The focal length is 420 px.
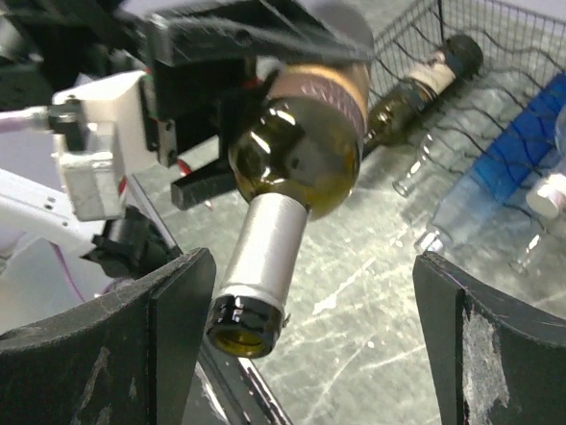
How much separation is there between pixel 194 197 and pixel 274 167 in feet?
0.308

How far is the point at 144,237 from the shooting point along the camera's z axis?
2.039ft

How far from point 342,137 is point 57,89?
21.1 centimetres

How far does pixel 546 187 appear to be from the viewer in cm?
36.0

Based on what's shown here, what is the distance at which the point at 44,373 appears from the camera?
6.7 cm

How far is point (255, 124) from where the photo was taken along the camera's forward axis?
0.221m

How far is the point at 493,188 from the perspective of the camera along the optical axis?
484 mm

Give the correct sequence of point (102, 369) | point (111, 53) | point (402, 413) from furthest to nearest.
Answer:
1. point (402, 413)
2. point (111, 53)
3. point (102, 369)

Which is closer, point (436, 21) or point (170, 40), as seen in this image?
point (170, 40)

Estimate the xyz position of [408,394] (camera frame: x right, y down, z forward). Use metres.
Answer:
(0.147, 0.213, 0.475)

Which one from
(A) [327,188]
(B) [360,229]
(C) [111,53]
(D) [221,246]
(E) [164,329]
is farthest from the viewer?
(D) [221,246]

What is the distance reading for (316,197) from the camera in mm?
211

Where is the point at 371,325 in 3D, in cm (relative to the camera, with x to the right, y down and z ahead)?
(11.5, 14.6, 53.0)

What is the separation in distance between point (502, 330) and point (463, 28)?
0.797 m

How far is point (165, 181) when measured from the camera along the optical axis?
0.804 meters

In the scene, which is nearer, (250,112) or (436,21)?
(250,112)

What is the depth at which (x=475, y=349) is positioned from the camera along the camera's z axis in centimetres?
8.2

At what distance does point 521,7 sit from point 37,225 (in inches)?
31.55

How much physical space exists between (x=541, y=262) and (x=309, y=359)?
317 millimetres

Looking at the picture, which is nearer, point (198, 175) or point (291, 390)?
point (198, 175)

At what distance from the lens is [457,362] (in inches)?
3.70

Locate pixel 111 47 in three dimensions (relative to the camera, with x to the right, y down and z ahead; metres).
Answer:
(-0.111, -0.108, 0.283)

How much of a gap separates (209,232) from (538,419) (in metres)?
0.666
